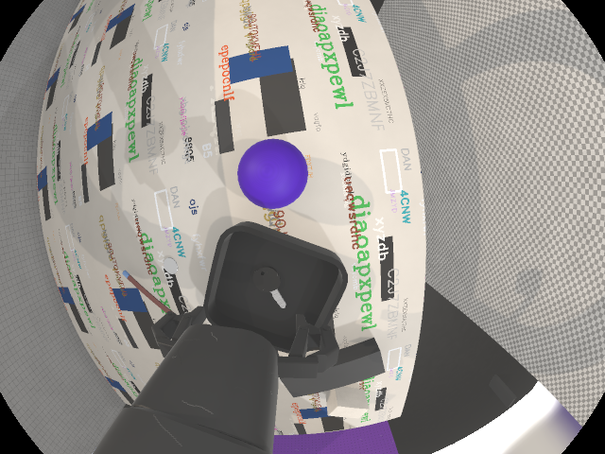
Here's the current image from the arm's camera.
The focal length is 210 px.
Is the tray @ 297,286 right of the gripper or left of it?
Right.
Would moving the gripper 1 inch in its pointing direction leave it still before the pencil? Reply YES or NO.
YES.
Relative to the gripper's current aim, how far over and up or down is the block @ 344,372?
3.6 inches right; 4.2 inches down.
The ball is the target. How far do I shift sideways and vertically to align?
0.9 inches right; 4.2 inches up.
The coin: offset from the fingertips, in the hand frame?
4.2 inches left; 0.6 inches up; 2.5 inches forward.
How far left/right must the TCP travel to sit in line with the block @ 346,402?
4.0 inches right.
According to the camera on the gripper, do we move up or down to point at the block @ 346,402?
Down.
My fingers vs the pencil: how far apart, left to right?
6.1 inches left.
